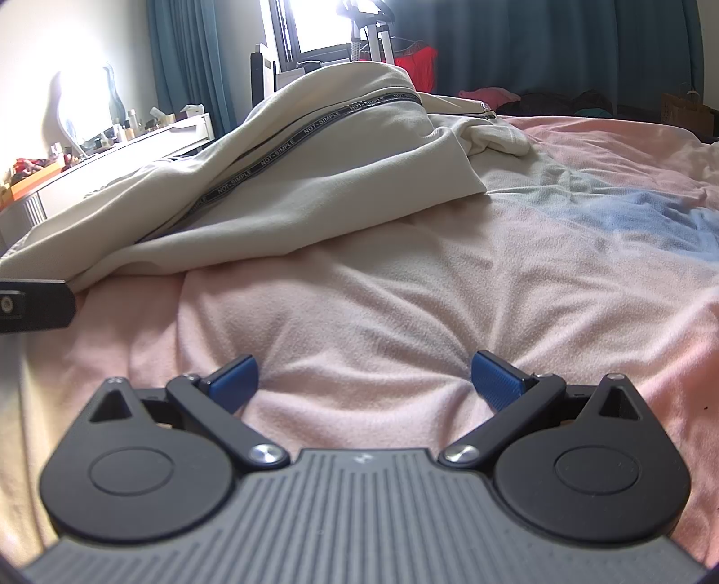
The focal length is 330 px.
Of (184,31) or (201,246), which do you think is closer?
(201,246)

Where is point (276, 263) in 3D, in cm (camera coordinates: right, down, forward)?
(-6.3, -1.4, 22.8)

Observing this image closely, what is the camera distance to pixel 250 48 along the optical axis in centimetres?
154.0

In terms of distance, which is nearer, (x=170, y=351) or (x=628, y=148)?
(x=170, y=351)

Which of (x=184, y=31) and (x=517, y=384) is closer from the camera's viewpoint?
(x=517, y=384)

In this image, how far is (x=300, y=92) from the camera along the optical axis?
0.316 m

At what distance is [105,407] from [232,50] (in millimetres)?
2228

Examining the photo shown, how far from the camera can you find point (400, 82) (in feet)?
1.084

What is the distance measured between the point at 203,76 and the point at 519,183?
6.618ft

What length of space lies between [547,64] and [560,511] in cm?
174.8

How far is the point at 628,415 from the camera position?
2.54 inches

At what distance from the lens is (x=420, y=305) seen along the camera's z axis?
185 millimetres

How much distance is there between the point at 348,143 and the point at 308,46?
5.974 ft

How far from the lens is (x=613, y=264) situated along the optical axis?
18.2 cm

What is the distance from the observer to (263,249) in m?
0.225

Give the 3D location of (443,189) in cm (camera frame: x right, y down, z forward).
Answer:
(6.2, -7.7, 26.1)

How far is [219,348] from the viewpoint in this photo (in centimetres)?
16.9

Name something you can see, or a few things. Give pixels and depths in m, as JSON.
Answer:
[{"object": "blanket", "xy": [405, 292], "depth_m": 0.191}]
